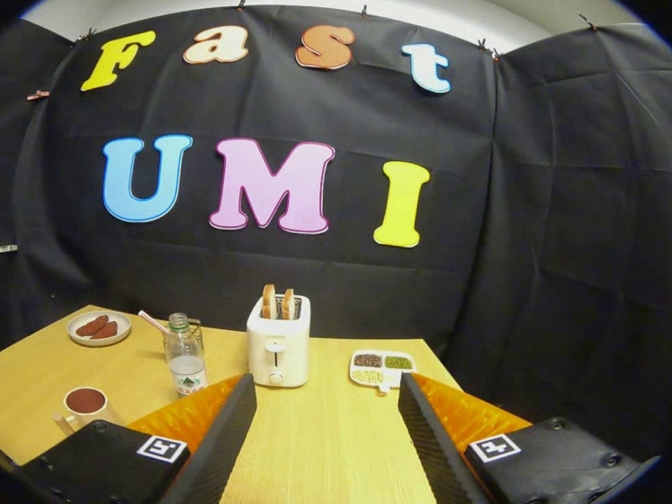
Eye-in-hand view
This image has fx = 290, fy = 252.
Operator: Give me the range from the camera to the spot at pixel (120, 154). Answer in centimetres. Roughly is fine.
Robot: 73 centimetres
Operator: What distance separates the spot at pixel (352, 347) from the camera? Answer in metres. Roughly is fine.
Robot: 0.75 metres
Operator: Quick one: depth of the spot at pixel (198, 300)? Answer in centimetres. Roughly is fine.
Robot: 85 centimetres
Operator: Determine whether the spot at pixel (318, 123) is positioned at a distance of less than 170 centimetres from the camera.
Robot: yes
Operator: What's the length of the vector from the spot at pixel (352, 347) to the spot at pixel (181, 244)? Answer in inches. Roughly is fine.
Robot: 24 inches
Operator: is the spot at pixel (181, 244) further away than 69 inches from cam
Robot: no
